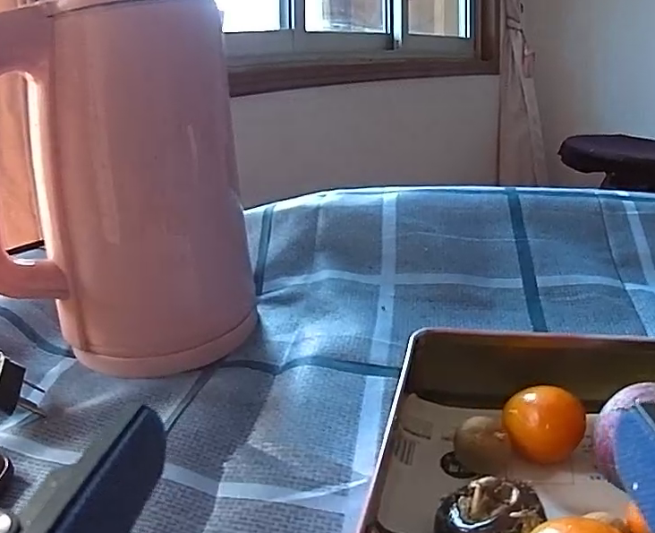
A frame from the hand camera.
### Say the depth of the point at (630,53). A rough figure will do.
About 211 centimetres

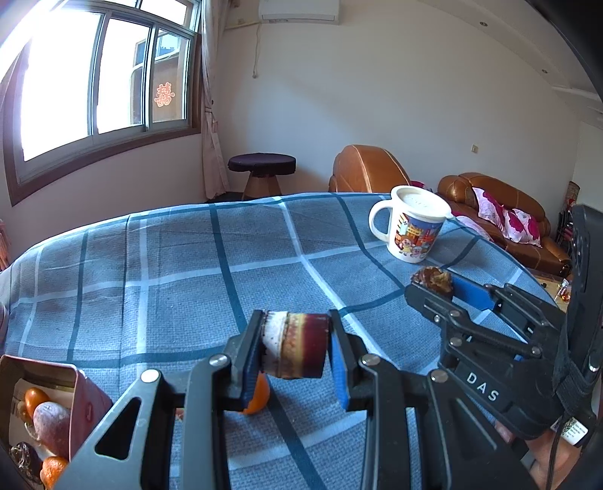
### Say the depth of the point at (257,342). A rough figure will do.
About 9 centimetres

